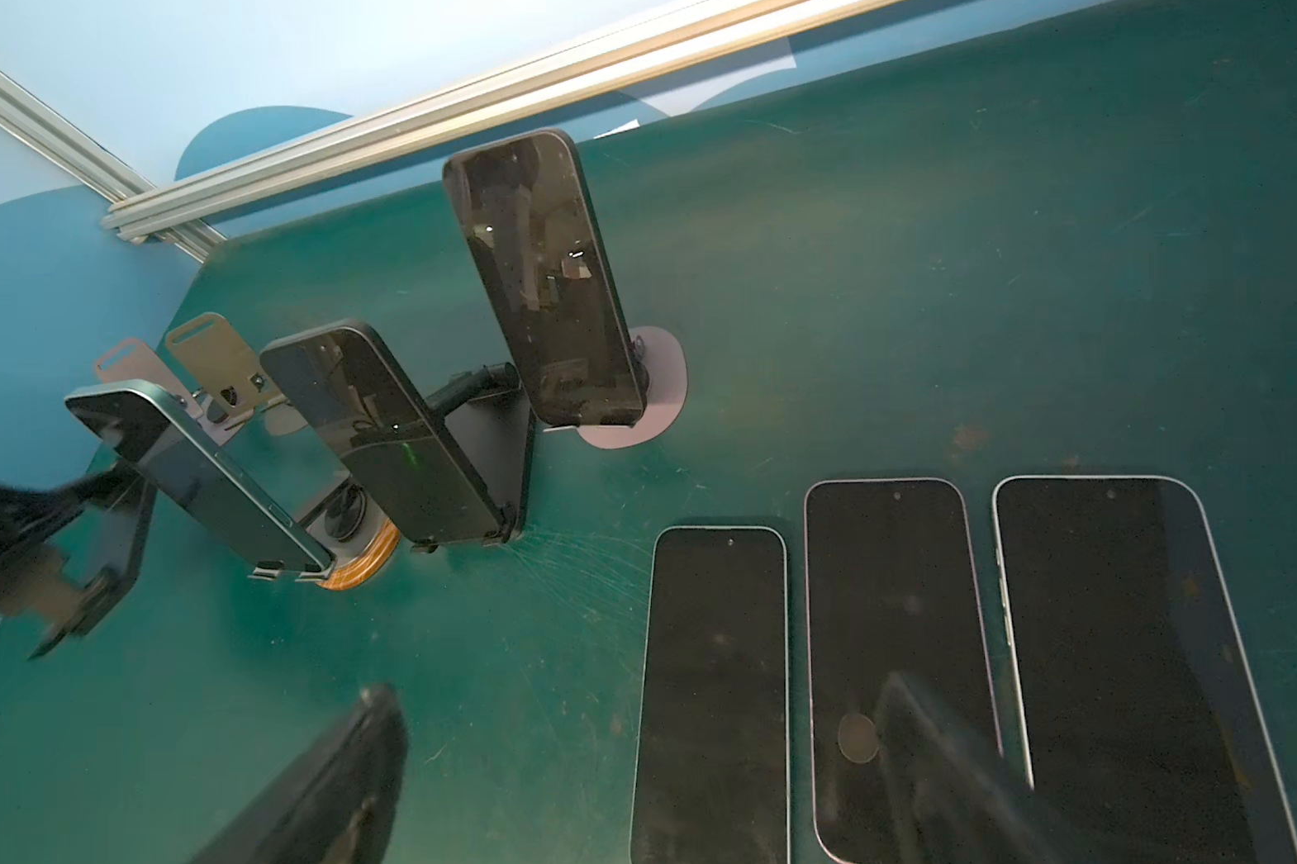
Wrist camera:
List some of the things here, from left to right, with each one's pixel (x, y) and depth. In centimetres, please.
- black smartphone: [148, 427], 28.2 cm
- black smartphone: [342, 377], 27.3 cm
- orange round phone stand: [351, 575], 38.0 cm
- black phone stand: [486, 410], 40.0 cm
- black smartphone: [523, 208], 25.6 cm

